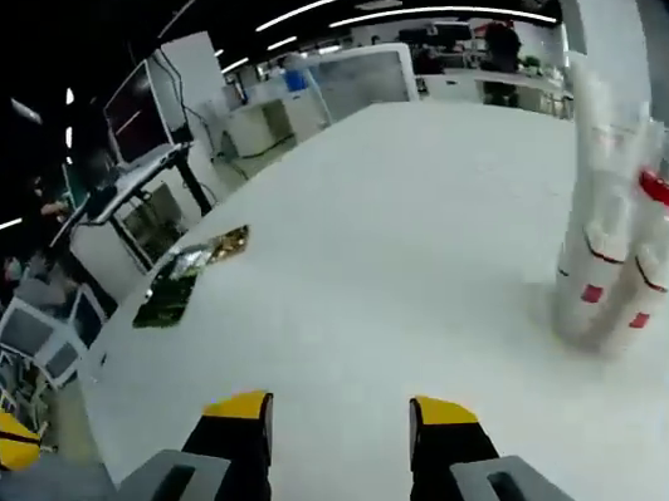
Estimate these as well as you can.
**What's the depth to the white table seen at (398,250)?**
The white table seen at (398,250) sits about 10.0 in away.

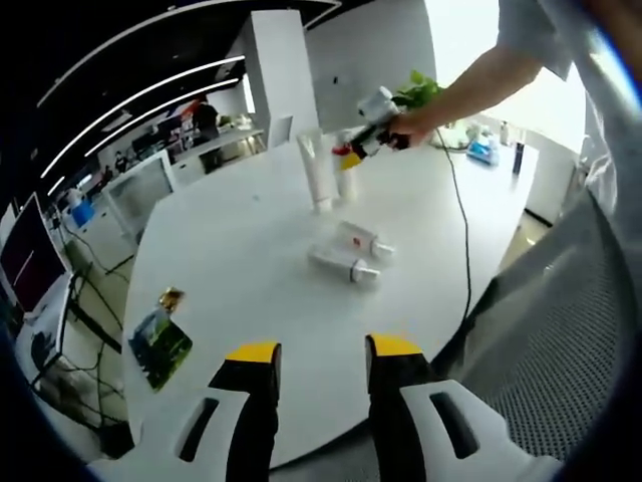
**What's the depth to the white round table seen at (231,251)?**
The white round table seen at (231,251) sits about 16.2 in away.

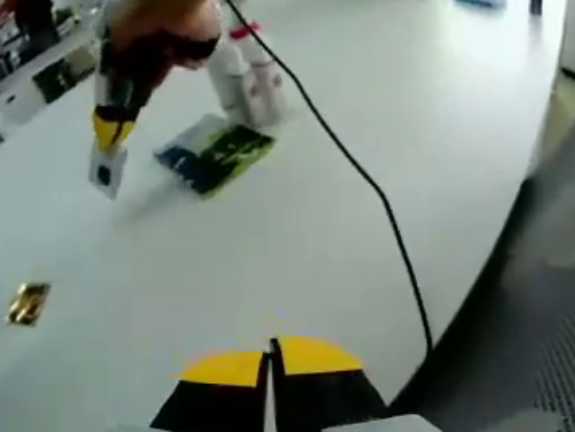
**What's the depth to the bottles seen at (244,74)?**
The bottles seen at (244,74) sits about 15.6 in away.

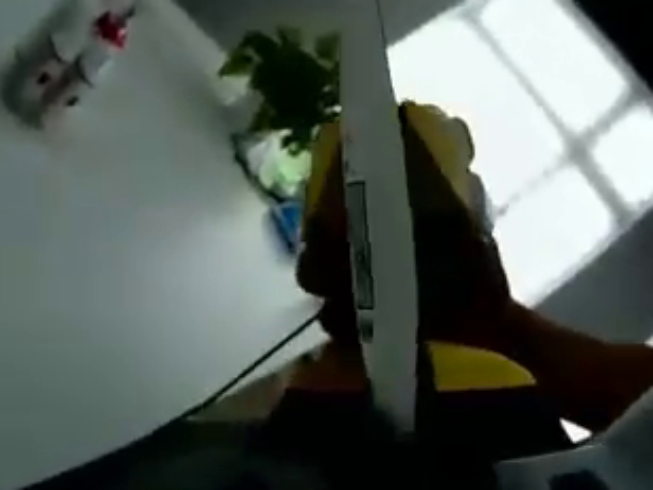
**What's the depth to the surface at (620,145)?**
The surface at (620,145) sits about 87.0 in away.

